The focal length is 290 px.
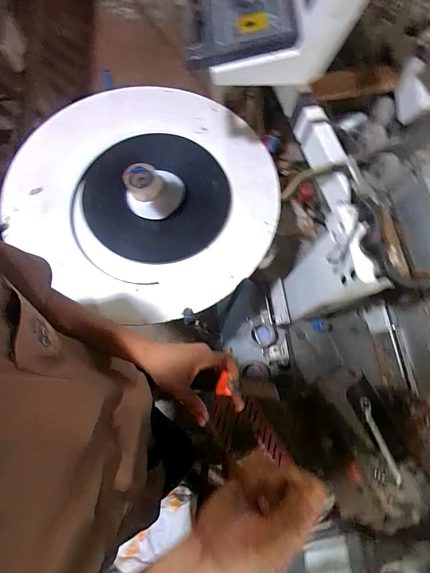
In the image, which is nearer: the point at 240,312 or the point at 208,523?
the point at 208,523

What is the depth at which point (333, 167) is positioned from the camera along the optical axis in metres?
0.611

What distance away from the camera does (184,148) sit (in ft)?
2.820

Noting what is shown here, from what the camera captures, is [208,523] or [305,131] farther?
[305,131]

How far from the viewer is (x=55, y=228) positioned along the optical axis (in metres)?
0.800

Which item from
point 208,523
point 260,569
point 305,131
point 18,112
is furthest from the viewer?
point 18,112

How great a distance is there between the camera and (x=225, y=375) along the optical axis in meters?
0.412

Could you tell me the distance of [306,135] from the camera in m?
0.682

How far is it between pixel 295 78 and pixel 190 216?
16.03 inches

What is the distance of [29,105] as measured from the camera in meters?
1.706

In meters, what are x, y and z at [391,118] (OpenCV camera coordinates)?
(0.481, -0.458, 0.766)

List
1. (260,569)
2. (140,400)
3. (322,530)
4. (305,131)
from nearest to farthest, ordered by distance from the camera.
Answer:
(260,569), (140,400), (322,530), (305,131)

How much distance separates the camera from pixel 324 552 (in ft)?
1.835

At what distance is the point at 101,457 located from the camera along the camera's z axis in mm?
375

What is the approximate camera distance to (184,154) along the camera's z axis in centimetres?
85.5

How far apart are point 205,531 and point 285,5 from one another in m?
0.903

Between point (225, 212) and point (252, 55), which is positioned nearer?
point (252, 55)

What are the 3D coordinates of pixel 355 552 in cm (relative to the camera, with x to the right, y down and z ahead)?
(26.3, 50.0, 55.4)

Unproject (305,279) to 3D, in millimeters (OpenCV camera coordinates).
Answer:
(285, -23, 902)

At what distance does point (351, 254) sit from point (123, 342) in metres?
0.459

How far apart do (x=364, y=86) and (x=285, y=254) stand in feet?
1.852

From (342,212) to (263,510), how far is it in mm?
520

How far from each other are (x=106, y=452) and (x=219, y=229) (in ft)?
1.897
